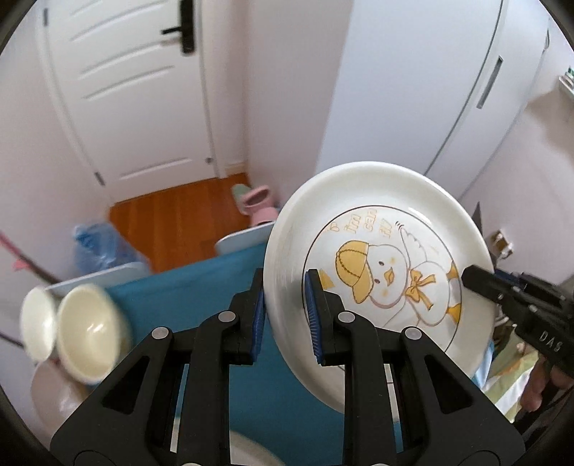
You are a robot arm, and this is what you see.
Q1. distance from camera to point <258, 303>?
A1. 9.4 cm

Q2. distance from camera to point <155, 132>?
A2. 92.7 cm

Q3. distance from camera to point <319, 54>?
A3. 28.6 cm

